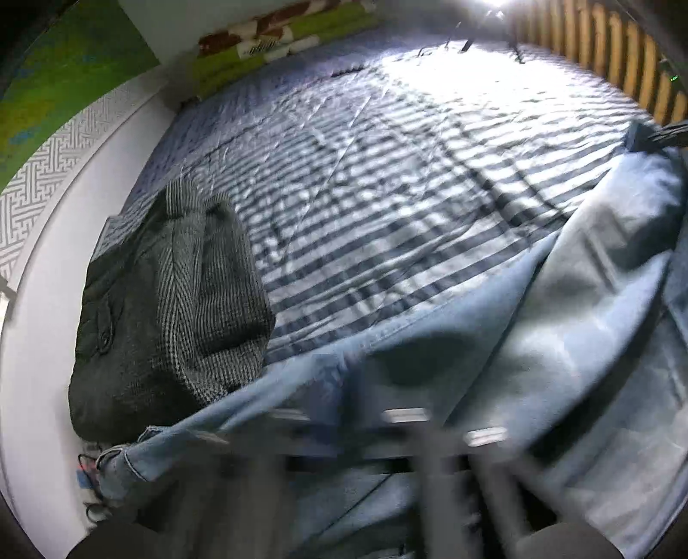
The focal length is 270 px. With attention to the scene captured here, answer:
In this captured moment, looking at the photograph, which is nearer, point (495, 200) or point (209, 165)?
point (495, 200)

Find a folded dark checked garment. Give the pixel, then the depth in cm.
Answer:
(172, 301), 14.6 cm

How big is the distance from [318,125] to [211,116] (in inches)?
21.36

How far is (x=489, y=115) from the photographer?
289 mm

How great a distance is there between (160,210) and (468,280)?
28.9 centimetres

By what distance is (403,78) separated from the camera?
38.8cm

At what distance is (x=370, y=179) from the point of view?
0.296 meters

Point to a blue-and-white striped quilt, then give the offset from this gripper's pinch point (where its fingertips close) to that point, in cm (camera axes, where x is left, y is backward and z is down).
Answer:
[387,172], offset (-5.3, -16.3, -17.3)

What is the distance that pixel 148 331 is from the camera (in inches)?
5.25

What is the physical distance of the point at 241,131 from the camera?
1.556 feet

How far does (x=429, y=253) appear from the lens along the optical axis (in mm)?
237

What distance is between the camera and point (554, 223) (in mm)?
198

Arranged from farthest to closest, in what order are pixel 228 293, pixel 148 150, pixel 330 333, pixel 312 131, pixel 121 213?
1. pixel 148 150
2. pixel 121 213
3. pixel 312 131
4. pixel 330 333
5. pixel 228 293

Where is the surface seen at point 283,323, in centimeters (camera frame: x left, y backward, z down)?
(5.9, -25.4, 3.5)

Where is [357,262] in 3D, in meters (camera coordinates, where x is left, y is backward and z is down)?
(-0.013, -0.256, -0.025)

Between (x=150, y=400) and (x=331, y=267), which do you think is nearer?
(x=150, y=400)

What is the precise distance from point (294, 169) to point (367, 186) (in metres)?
0.124

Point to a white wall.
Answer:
(43,280)

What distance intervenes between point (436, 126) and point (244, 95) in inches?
26.27

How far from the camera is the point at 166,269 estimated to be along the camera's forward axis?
0.509ft
